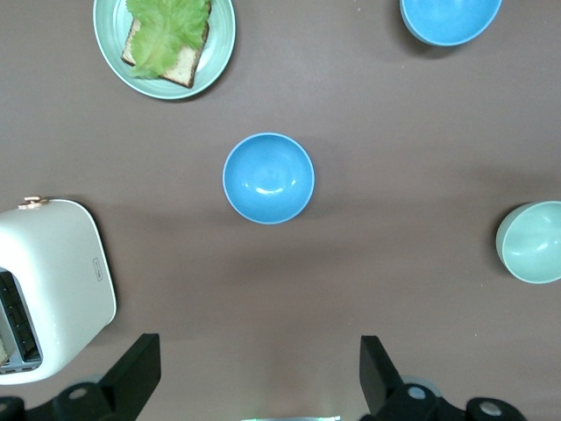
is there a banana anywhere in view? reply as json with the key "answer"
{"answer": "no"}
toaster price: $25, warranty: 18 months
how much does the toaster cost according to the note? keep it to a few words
$25
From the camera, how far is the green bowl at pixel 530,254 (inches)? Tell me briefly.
Somewhere near 22.6 inches.
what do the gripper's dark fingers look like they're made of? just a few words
black plastic or metal
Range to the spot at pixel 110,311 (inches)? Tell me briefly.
22.5 inches or so.
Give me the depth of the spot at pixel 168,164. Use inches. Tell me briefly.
21.4 inches from the camera.
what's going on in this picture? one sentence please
a robot gripper is looking down at a greyish-brown surface with a few bowls, a white toaster, and a plate holding bread topped with lettuce.
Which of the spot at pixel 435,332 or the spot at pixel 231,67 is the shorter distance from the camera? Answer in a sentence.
Pretty sure it's the spot at pixel 231,67.
